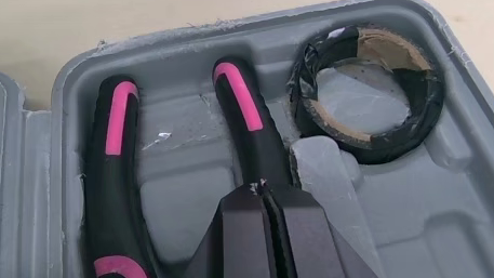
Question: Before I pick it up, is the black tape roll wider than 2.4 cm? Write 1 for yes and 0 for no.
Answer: 1

